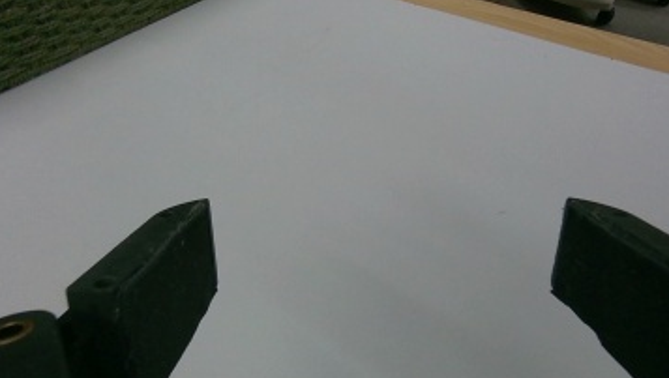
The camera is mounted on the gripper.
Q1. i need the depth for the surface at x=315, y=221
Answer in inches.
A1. 9.8 inches

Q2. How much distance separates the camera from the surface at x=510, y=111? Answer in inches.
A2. 12.2 inches

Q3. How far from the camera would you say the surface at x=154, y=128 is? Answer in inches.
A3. 12.6 inches

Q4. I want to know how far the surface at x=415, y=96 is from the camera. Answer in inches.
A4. 12.9 inches

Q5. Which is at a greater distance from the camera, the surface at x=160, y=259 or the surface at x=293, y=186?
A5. The surface at x=293, y=186

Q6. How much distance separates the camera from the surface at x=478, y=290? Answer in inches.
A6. 8.4 inches

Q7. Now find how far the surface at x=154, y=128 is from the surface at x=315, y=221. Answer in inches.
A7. 6.3 inches

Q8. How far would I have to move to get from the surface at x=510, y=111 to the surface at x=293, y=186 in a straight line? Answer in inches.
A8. 7.0 inches

